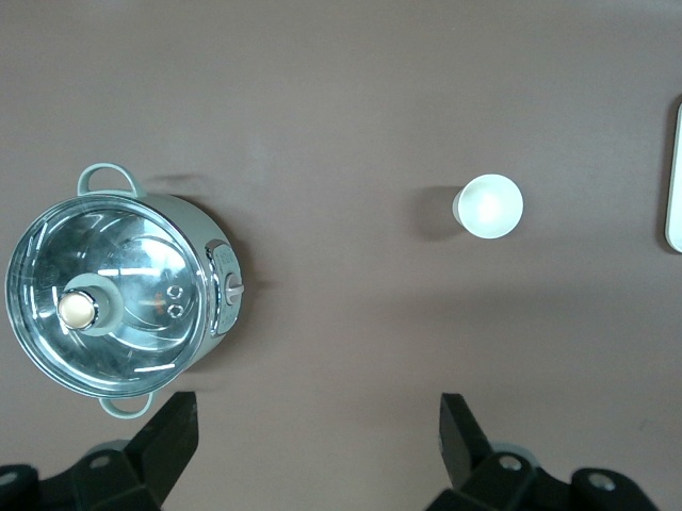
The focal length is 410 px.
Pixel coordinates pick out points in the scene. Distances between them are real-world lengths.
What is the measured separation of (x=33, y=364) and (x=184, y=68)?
50.5 centimetres

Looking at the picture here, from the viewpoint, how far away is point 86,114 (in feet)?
1.92

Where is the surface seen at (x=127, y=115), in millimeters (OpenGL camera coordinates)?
(-309, 206, -583)

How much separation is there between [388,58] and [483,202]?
240 millimetres

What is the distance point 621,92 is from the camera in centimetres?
55.1

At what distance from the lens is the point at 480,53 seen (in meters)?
0.55

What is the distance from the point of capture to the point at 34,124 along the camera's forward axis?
590mm

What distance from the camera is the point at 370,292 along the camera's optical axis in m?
0.60

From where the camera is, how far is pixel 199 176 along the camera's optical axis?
1.934ft

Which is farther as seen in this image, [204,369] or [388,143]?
[204,369]

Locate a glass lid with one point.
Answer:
(117,293)

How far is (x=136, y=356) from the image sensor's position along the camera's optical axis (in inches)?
20.52

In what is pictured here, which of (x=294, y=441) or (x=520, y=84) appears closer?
(x=520, y=84)

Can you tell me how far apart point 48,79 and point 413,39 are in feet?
1.70

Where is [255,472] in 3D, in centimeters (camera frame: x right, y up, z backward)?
(-13.9, -33.1, -64.0)

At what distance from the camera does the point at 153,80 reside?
576mm

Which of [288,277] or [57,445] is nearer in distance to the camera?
[288,277]

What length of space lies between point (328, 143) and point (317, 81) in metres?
0.09
